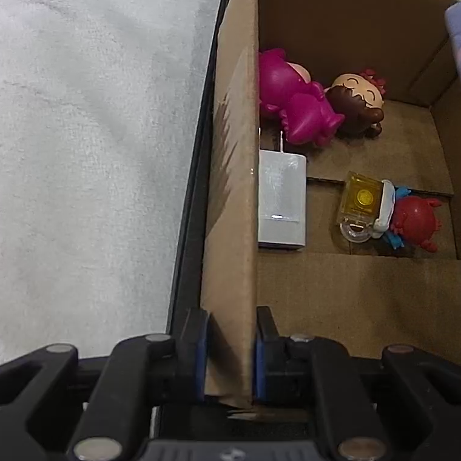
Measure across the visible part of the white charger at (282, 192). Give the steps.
Physical span: about 4.5 cm
Edge pixels: (281, 248), (283, 151)
Span in pixels = sqrt((283 - 281)^2 + (248 - 151)^2) = 97 px
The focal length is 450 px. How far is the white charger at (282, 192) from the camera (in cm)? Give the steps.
Depth = focal length * physical span / span in pixels = 450 * 4.5 / 97 = 20.9 cm
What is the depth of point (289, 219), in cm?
19.7
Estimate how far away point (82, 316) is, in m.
0.188
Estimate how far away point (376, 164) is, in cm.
23.8
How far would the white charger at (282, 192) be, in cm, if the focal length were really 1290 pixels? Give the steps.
Depth = focal length * physical span / span in pixels = 1290 * 4.5 / 97 = 59.8 cm
